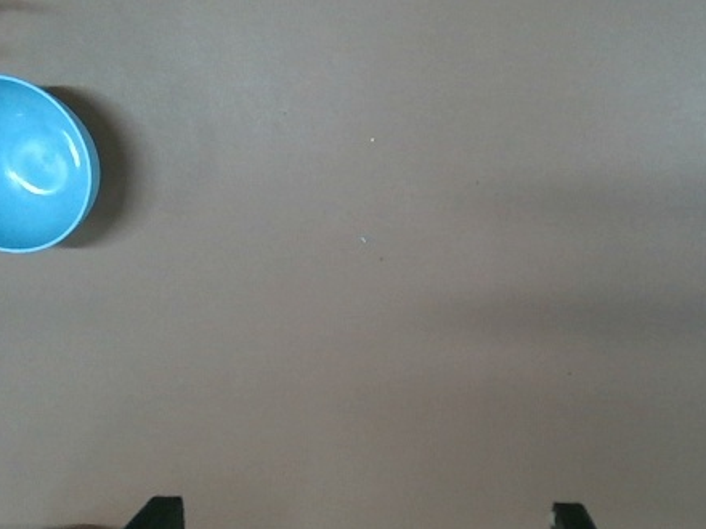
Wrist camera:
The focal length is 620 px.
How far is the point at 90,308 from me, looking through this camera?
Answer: 23 in
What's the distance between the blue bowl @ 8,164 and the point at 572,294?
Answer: 19 in
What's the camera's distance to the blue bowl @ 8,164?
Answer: 21 in
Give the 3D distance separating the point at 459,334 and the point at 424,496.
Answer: 7 in
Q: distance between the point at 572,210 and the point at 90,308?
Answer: 17 in
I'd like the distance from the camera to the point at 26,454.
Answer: 24 in
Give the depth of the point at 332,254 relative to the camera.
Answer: 22 in
